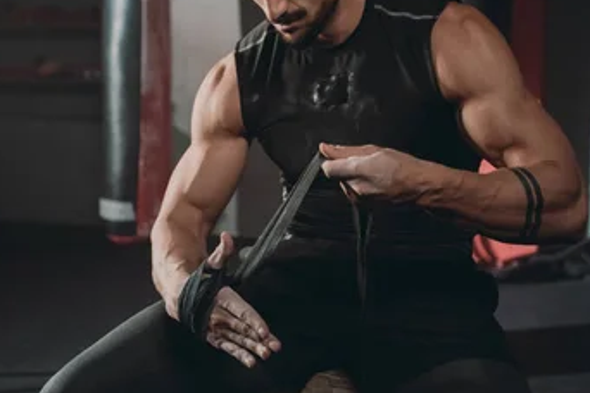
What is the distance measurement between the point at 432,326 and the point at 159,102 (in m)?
3.11

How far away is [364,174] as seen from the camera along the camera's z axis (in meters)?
1.31

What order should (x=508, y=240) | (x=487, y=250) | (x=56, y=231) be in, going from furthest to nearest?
(x=56, y=231) > (x=487, y=250) > (x=508, y=240)

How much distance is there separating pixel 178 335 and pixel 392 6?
0.66 meters

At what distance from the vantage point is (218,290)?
1.47 metres

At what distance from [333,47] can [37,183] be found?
4.29 metres

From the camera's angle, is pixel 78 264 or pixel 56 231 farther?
pixel 56 231

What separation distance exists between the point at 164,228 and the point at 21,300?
7.75 ft

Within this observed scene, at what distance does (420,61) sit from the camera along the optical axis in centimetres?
158

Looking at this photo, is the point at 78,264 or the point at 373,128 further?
the point at 78,264

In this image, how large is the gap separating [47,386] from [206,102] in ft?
1.92

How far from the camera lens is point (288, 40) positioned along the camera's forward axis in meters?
1.64

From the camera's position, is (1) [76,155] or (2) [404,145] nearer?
(2) [404,145]

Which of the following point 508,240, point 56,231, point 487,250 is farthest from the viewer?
point 56,231

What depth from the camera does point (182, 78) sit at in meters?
5.07

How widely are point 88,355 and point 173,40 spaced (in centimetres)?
372

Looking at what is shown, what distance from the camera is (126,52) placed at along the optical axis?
4400 millimetres

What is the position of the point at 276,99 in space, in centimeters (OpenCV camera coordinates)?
(-3, -17, 168)

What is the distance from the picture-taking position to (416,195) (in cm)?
135

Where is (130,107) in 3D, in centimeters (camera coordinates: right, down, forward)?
(-76, -41, 444)

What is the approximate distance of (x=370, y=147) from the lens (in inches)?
52.4

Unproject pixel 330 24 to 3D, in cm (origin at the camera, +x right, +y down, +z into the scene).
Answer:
(6, -29, 164)

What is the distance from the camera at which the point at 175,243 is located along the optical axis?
1648 mm
